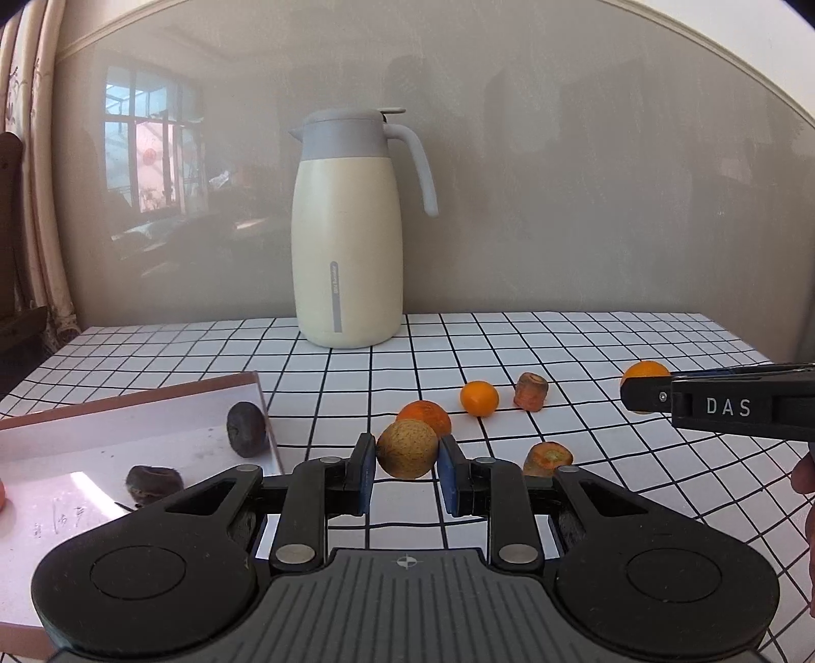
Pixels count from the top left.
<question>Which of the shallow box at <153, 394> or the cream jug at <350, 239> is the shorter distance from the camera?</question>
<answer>the shallow box</answer>
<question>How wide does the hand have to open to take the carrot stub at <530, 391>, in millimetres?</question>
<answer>around 31mm</answer>
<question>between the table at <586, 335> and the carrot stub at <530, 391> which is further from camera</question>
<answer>the table</answer>
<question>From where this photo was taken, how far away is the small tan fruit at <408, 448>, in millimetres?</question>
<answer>around 135mm</answer>
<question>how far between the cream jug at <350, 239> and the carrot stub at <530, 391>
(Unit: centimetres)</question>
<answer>around 23.5cm</answer>
